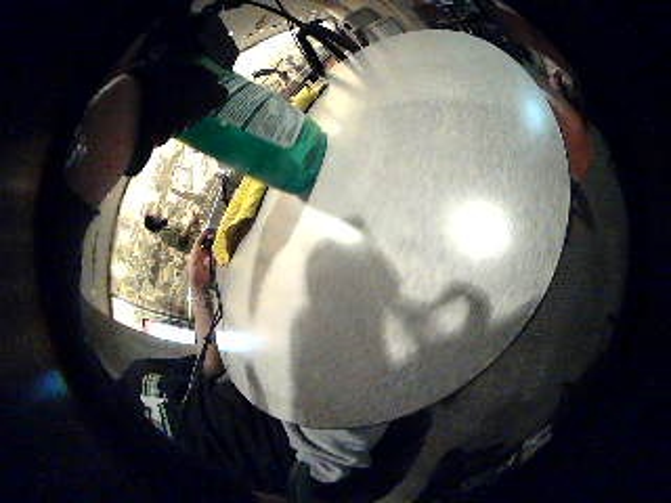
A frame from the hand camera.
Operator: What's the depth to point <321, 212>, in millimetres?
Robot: Its depth is about 86 millimetres.
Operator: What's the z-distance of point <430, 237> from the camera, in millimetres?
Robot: It's about 40 millimetres away.
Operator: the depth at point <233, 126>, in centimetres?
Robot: Roughly 5.9 centimetres.
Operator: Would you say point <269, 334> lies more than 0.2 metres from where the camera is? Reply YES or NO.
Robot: NO
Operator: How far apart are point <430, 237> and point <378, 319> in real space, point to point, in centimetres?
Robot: Roughly 2.8 centimetres in a straight line.
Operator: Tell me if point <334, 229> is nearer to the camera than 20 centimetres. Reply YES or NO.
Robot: YES
